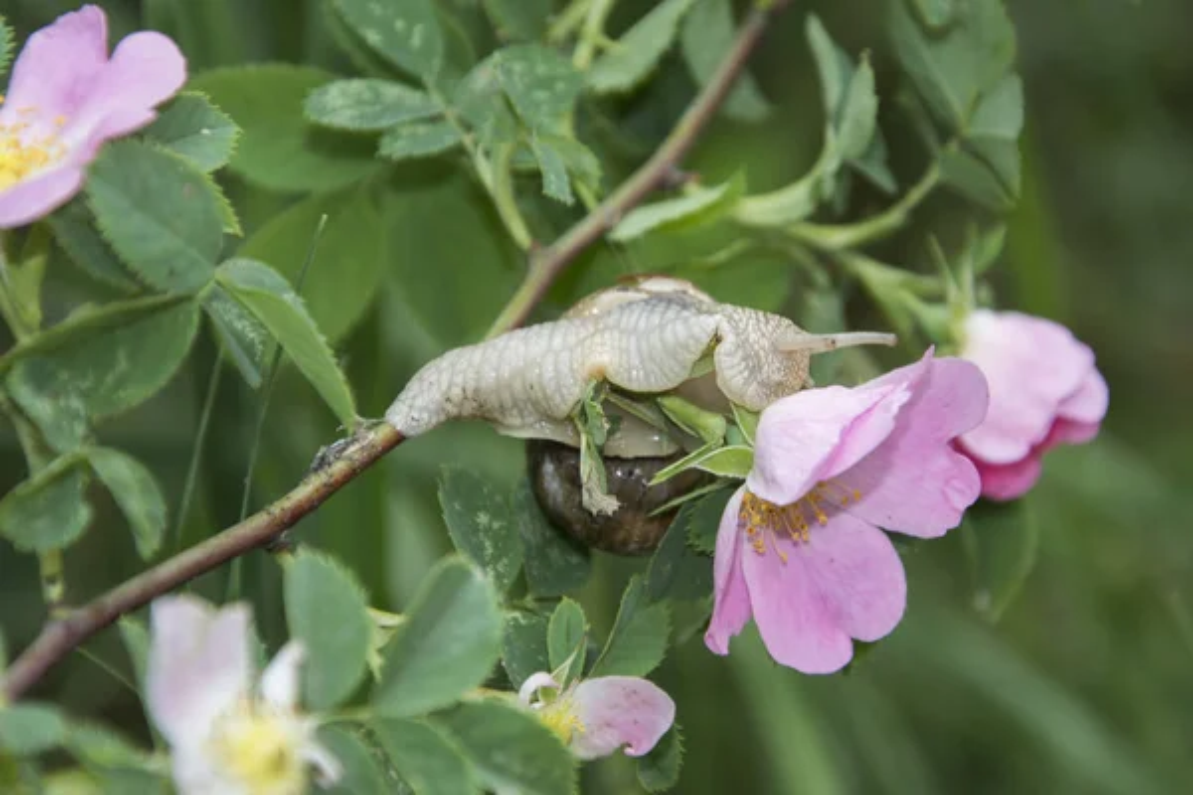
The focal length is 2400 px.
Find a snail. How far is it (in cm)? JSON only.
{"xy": [629, 364], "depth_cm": 31.1}
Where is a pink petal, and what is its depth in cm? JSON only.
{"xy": [923, 456], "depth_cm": 30.9}
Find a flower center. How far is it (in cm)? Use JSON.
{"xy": [790, 515], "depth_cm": 31.6}
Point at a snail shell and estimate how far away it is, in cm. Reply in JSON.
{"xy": [621, 485], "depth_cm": 31.7}
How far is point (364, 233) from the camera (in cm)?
37.0
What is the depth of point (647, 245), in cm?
36.0
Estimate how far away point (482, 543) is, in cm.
31.1
